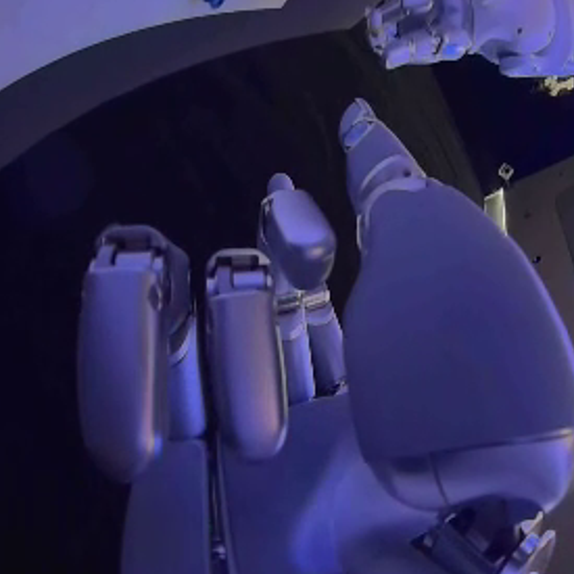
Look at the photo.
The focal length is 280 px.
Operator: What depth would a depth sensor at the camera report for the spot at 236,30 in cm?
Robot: Somewhere near 33.4 centimetres.
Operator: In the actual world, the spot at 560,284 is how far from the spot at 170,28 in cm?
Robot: roughly 204.9 centimetres
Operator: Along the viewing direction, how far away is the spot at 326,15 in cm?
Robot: It's roughly 46.6 centimetres from the lens.
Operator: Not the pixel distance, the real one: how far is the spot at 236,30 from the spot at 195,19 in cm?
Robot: About 9.6 centimetres, straight-line.
